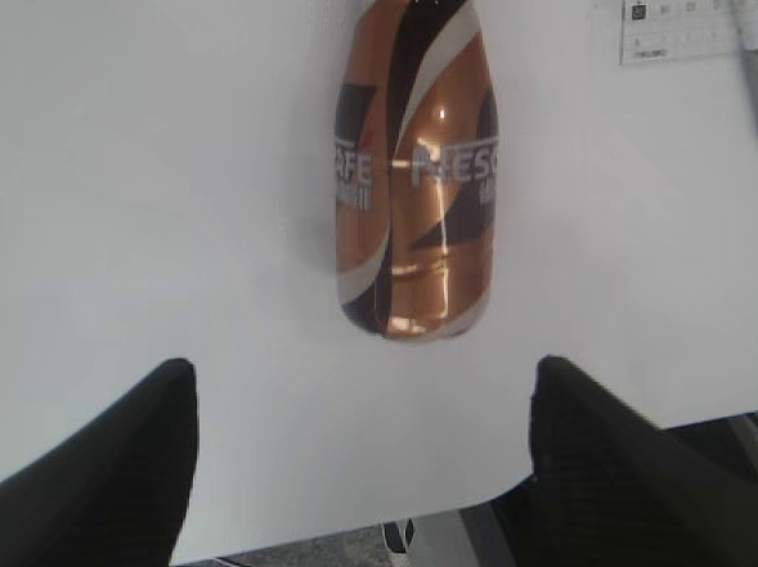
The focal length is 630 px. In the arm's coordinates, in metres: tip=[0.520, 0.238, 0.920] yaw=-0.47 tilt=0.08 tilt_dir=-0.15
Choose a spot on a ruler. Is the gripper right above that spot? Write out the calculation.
Ruler: at (698, 17)
Going straight down, the gripper lands at: (340, 227)
Error right in the picture ≈ 0.139 m
Error up in the picture ≈ 0.069 m
Picture right, in the arm's axes = (cos(yaw), sin(yaw)) = (cos(-0.47), sin(-0.47)) = (0.892, -0.453)
Picture up, in the arm's axes = (-sin(yaw), cos(yaw)) = (0.453, 0.892)
Move = error right × picture right + error up × picture up = 0.139 × (0.892, -0.453) + 0.069 × (0.453, 0.892) = (0.155, -0.001) m
New position = tip + move = (0.520, 0.238) + (0.155, -0.001) = (0.675, 0.237) m
Distance to move = √(0.155² + (-0.001)²) = 0.155 m
Lined up (within 0.02 m)? 0.155 ≥ 0.02, so no
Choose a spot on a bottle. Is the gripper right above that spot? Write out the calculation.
Bottle: at (415, 133)
Going straight down, the gripper lands at: (340, 227)
Error right in the picture ≈ 0.023 m
Error up in the picture ≈ 0.035 m
Picture right, in the arm's axes = (cos(yaw), sin(yaw)) = (cos(-0.47), sin(-0.47)) = (0.892, -0.453)
Picture up, in the arm's axes = (-sin(yaw), cos(yaw)) = (0.453, 0.892)
Move = error right × picture right + error up × picture up = 0.023 × (0.892, -0.453) + 0.035 × (0.453, 0.892) = (0.036, 0.021) m
New position = tip + move = (0.520, 0.238) + (0.036, 0.021) = (0.556, 0.259) m
Distance to move = √(0.036² + 0.021²) = 0.042 m
Lined up (within 0.02 m)? 0.042 ≥ 0.02, so no
